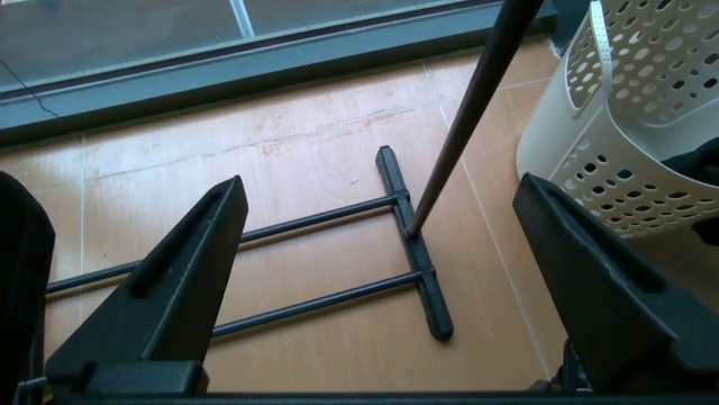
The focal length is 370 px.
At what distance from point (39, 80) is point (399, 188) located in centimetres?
59.8

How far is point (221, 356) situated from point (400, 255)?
264 millimetres

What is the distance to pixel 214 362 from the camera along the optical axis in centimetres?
45.5

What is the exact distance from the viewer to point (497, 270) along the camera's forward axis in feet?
1.669

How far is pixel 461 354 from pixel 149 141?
1.832 feet

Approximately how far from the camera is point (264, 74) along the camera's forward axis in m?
0.596

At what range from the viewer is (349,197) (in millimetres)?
545

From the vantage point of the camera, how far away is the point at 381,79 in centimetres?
63.6

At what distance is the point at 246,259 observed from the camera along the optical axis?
0.510 meters

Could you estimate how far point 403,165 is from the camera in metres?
0.570

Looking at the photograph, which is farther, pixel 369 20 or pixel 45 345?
pixel 369 20

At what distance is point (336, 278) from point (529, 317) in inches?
10.31

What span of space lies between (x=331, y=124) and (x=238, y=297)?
301 millimetres

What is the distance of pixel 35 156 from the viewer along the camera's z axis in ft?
1.872

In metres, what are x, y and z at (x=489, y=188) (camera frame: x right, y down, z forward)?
(0.205, -0.022, 0.560)

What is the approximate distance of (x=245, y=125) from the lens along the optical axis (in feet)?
1.963

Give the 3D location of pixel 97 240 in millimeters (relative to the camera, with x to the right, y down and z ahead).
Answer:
(-365, 52, 516)

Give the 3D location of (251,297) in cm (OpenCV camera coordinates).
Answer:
(-13.9, 12.6, 49.1)

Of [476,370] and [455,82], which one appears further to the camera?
[455,82]

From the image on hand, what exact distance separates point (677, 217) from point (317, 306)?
41.7 cm
